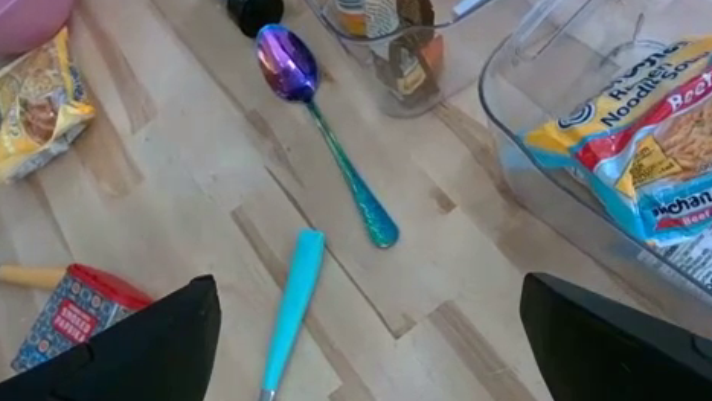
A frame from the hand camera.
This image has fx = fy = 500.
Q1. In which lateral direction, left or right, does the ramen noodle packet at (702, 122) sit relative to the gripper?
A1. Right, judging by the image.

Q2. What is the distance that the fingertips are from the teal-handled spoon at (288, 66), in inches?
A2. About 12.2 in straight-line.

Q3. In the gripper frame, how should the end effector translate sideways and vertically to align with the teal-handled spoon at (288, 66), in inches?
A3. Go 1.9 in left and 1.2 in up.

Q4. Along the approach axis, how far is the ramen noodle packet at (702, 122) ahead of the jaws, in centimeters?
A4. 15.0 cm from the fingertips.

